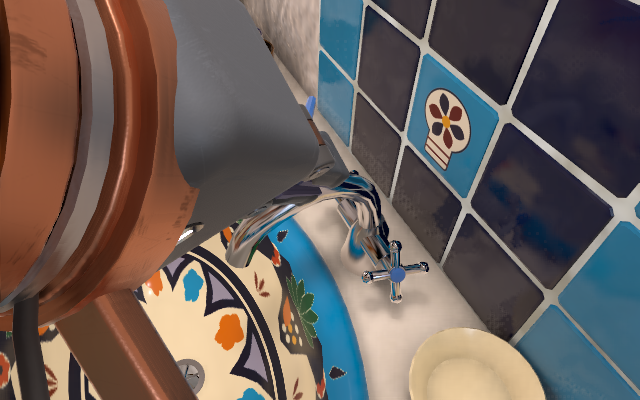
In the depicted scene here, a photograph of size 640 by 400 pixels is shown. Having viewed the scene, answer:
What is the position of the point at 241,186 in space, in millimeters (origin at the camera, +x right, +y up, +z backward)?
(-15, 3, -83)

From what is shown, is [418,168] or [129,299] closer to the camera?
[129,299]

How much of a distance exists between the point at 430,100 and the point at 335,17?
7.26 inches

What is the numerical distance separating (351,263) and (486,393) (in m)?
0.169

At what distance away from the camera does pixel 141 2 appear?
0.062m

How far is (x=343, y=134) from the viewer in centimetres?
58.3

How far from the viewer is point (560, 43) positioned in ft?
0.844

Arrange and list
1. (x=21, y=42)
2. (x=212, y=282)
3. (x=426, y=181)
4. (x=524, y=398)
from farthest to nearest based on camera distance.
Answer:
(x=212, y=282) > (x=426, y=181) > (x=524, y=398) > (x=21, y=42)

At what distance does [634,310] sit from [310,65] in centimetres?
49.1

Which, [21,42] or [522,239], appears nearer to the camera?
[21,42]

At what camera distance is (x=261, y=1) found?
735 millimetres

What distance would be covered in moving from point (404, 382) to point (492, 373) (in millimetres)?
80

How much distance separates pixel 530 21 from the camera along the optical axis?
0.888 ft

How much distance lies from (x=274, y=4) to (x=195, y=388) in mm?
557

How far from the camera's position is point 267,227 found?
34.5 cm

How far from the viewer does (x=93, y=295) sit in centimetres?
6.6

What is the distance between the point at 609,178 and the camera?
0.841 feet

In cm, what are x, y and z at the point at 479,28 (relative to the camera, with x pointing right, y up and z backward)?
(11.3, 12.1, -31.0)

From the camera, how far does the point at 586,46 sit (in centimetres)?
24.4

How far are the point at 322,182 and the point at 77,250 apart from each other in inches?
5.02

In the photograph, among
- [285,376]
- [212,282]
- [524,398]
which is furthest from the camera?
[212,282]

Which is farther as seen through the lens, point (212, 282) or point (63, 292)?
point (212, 282)

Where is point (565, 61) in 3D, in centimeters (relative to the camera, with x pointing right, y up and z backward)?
(14.5, 8.2, -25.8)
